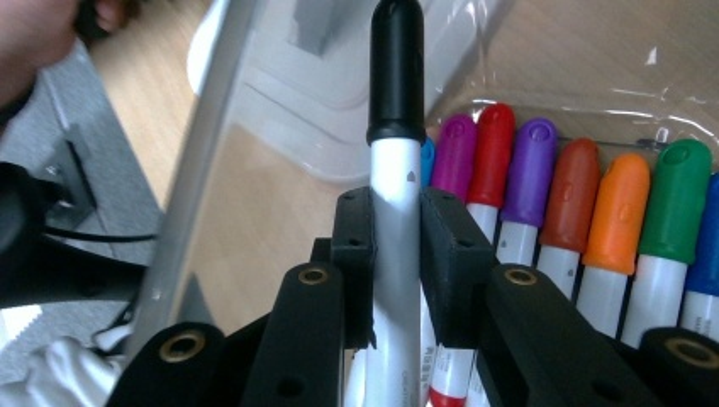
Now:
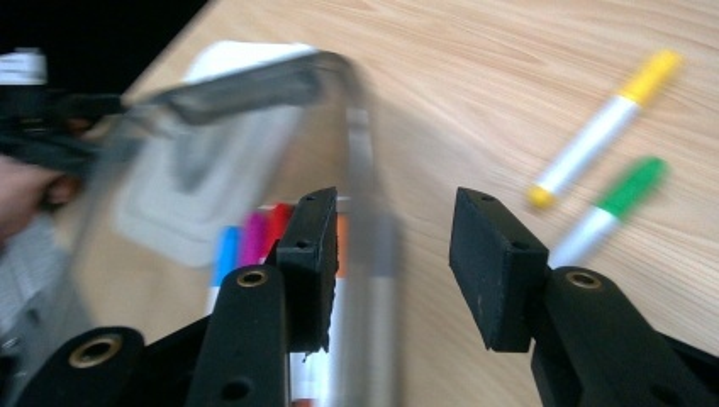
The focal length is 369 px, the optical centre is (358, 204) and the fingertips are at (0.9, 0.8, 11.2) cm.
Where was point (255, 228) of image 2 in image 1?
[456, 143]
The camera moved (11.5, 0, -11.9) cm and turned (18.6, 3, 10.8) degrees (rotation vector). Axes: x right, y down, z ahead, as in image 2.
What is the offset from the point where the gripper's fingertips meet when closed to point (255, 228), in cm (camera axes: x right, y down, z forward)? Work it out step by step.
In image 1: (456, 143)
Lens distortion: small
Corrected for the turn = (456, 143) rotated by (-18.6, -3, -10.8) degrees = (433, 248)
Parallax in x = 433 - 255 = 178 px
Pixels from centre = 433 - 358 = 75 px
Depth = (focal length · move right - pixels from centre · move ahead) / parallax = (369 · 11.5 - 75 · (-11.9)) / 178 = (4243.5 - (-892.5)) / 178 = 5136 / 178 = 28.9 cm
Right of the camera = (x - centre x) · depth / focal length = (255 - 358) · 28.9 / 369 = -8.1 cm
Down from the camera = (y - centre y) · depth / focal length = (228 - 204) · 28.9 / 369 = 1.9 cm
From the fingertips = (right, down, depth) - fingertips = (-8.1, 1.9, 28.9) - (0.9, 0.8, 11.2) = (-9.0, 1.1, 17.7) cm
Would closing now pinch that exact spot? no
